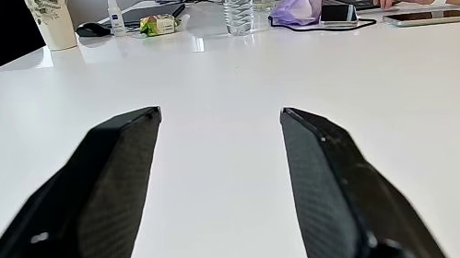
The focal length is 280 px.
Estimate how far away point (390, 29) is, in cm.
56.0
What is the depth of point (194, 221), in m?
0.197
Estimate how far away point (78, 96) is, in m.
0.437
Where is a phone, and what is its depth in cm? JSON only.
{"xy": [430, 17], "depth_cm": 59.0}
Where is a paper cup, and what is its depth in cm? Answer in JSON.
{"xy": [53, 15], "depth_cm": 66.0}
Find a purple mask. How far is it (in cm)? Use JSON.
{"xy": [300, 5], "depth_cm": 65.6}
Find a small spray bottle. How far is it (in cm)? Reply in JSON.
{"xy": [117, 15], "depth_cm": 76.4}
